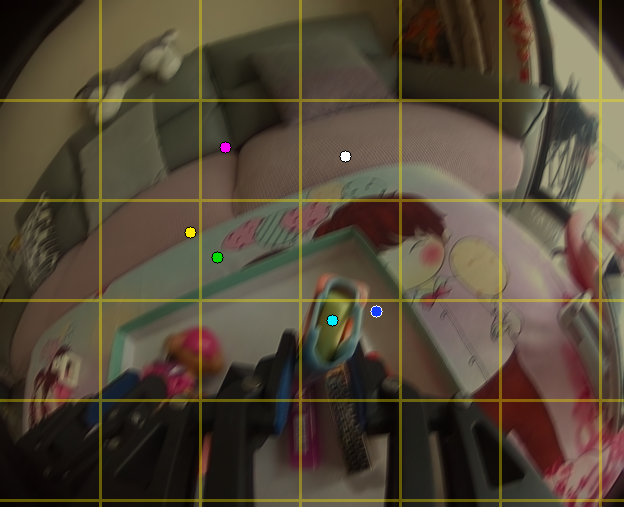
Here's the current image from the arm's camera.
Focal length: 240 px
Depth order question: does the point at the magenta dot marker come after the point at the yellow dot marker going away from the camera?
Yes
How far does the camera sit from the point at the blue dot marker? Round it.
About 19 centimeters.
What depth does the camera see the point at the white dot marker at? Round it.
41 centimeters, roughly.
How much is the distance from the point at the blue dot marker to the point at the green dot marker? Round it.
Estimated: 20 centimeters.
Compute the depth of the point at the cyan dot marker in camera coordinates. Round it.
I'd say 10 centimeters.
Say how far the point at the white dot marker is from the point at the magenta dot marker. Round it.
approx 58 centimeters
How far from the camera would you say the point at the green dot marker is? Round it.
I'd say 28 centimeters.
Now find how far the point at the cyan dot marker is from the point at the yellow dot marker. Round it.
Roughly 39 centimeters.
